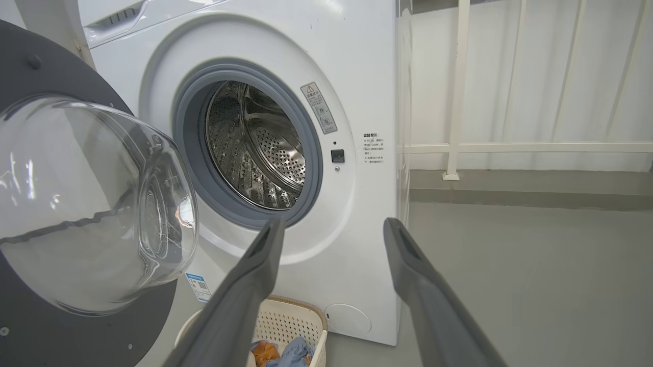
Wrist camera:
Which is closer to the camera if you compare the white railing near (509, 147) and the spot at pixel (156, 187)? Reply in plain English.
Closer: the spot at pixel (156, 187)
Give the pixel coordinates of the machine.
(356, 102)
